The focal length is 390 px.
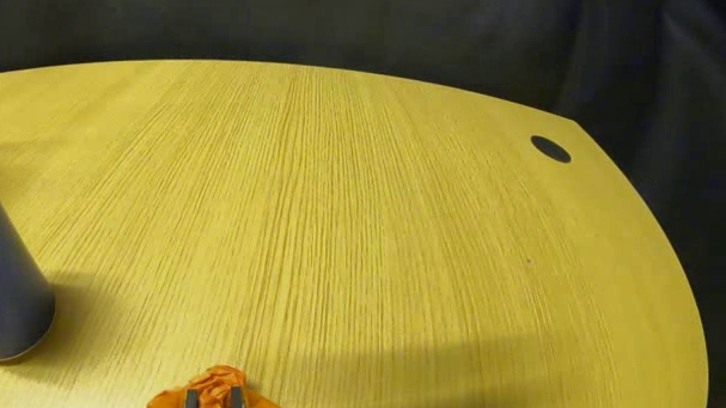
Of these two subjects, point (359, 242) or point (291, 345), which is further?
point (359, 242)

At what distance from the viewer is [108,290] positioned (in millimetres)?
151

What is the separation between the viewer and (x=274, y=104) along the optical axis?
0.349 metres

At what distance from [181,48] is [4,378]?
0.530 metres

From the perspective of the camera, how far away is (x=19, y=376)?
10.0 cm

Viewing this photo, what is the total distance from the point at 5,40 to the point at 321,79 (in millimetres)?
539

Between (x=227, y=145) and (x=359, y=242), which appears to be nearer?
(x=359, y=242)

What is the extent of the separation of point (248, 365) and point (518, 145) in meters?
0.357

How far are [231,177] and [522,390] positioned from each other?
0.724 feet

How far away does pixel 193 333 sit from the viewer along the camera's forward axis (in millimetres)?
146

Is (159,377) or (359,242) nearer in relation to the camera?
(159,377)

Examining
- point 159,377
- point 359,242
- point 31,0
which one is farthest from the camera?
point 31,0

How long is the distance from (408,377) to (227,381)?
0.078 metres

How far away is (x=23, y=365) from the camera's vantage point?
4.12 inches

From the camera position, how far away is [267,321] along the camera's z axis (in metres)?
0.162

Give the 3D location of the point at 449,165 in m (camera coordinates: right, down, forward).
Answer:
(0.071, -0.036, 0.312)

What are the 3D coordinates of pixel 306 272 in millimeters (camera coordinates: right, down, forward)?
(-27, 38, 191)

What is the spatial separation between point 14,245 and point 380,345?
0.529 ft

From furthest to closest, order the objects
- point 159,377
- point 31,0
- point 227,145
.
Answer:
point 31,0
point 227,145
point 159,377

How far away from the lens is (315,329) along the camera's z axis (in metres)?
0.164

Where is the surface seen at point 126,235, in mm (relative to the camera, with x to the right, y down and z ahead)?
(-126, 16, 183)

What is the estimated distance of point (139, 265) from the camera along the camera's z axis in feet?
0.554

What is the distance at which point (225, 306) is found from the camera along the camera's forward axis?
0.162 meters
